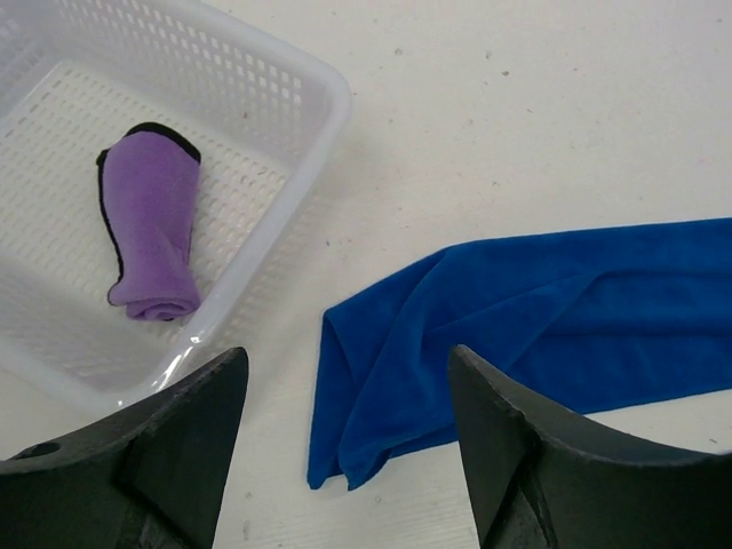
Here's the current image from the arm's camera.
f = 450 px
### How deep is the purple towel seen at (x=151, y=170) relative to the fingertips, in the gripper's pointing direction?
19.6 cm

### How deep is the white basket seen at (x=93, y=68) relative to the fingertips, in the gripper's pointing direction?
34.6 cm

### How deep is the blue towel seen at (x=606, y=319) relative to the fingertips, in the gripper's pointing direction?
12.7 cm

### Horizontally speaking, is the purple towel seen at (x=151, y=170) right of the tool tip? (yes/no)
no

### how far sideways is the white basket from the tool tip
25.4 cm to the left

